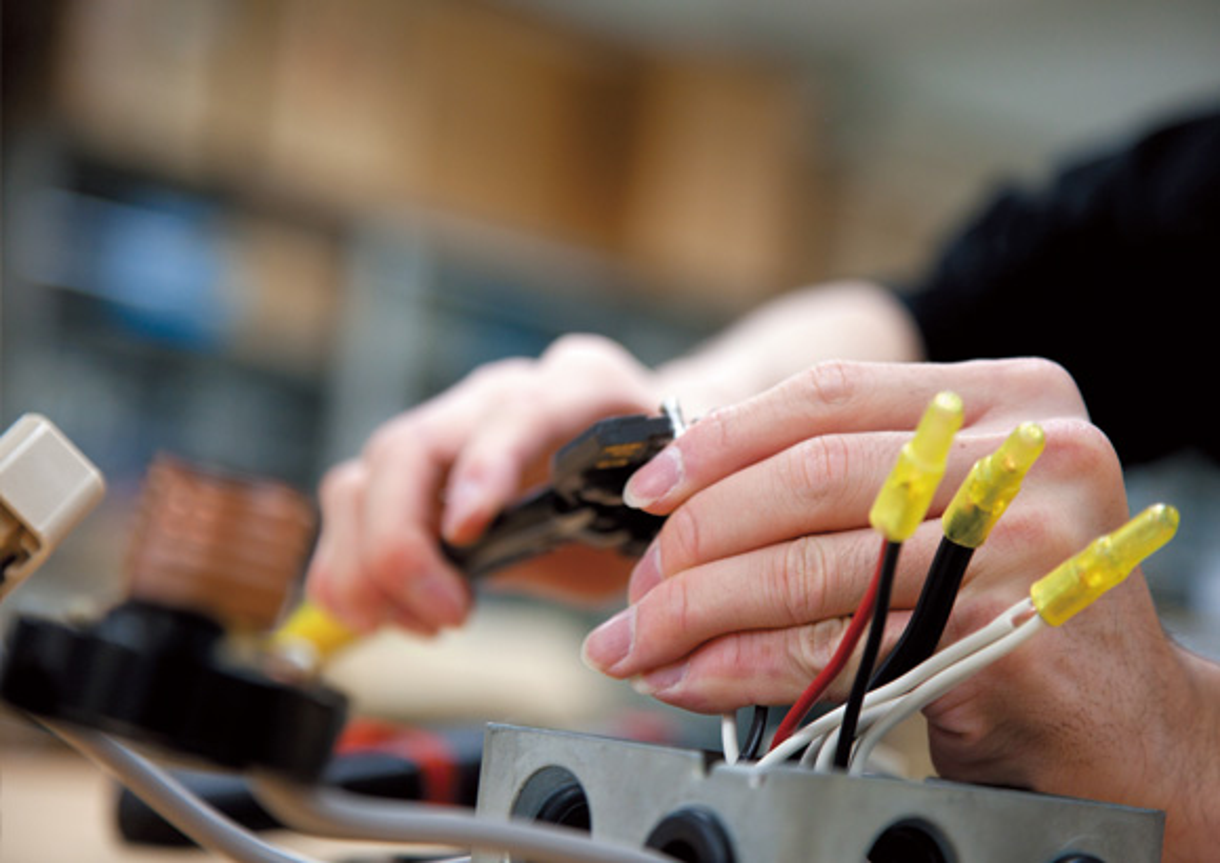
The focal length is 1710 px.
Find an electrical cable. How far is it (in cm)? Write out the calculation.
Position in the image: (903, 683)
Edge pixels: (756, 767), (1031, 607)
Size in pixels = √((1031 − 756)² + (767 − 607)²) = 318 px
True size ≈ 5.0 cm
Depth = focal length × true size ÷ size in pixels = 1710 × 5.0 ÷ 318 = 26.9 cm
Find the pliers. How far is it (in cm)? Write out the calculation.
Position in the image: (579, 497)
Edge pixels: (468, 575), (684, 424)
Size in pixels = √((684 − 468)² + (575 − 424)²) = 264 px
True size ≈ 5.5 cm
Depth = focal length × true size ÷ size in pixels = 1710 × 5.5 ÷ 264 = 35.6 cm
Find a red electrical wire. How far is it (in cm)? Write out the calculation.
Position in the image: (834, 661)
Edge pixels: (773, 748), (884, 544)
Size in pixels = √((884 − 773)² + (748 − 544)²) = 232 px
True size ≈ 3.8 cm
Depth = focal length × true size ÷ size in pixels = 1710 × 3.8 ÷ 232 = 28.0 cm
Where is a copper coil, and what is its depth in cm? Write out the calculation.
Position in the image: (217, 544)
Edge pixels: (135, 525), (303, 560)
Size in pixels = √((303 − 135)² + (560 − 525)²) = 172 px
True size ≈ 2.5 cm
Depth = focal length × true size ÷ size in pixels = 1710 × 2.5 ÷ 172 = 24.9 cm
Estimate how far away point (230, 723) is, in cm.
23.3
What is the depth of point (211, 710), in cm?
23.3
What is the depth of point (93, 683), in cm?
23.5
